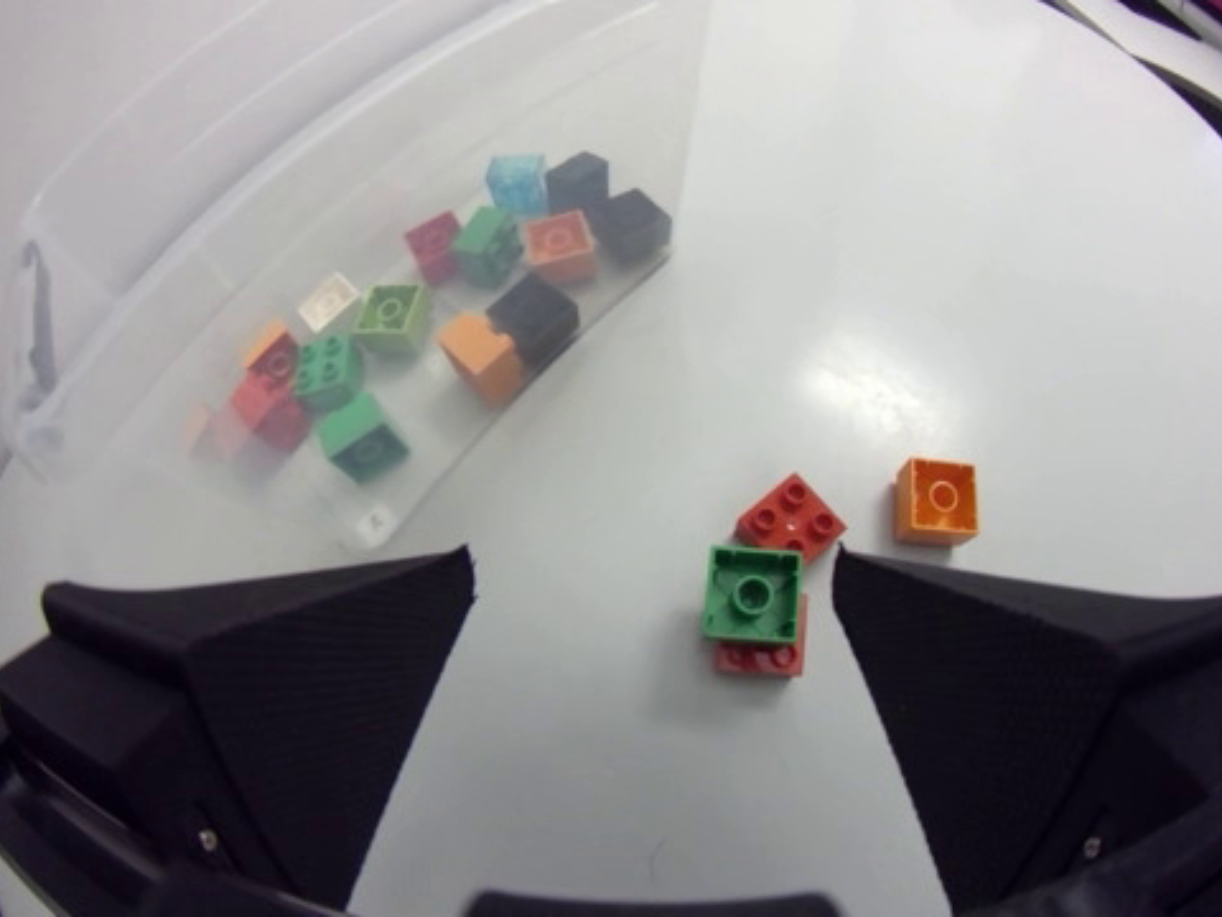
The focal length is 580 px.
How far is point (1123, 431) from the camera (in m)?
0.244
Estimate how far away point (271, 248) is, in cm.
9.8
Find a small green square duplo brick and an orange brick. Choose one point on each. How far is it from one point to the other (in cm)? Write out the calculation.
Small green square duplo brick: pixel (752, 599), depth ≈ 19.7 cm
Orange brick: pixel (938, 518), depth ≈ 21.6 cm
Difference across the image ≈ 8.6 cm
Depth difference = 21.6 − 19.7 = 1.9 cm
Distance = √(difference across the image² + depth difference²) = √(8.6² + 1.9²) = 8.8 cm
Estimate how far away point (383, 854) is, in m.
0.173
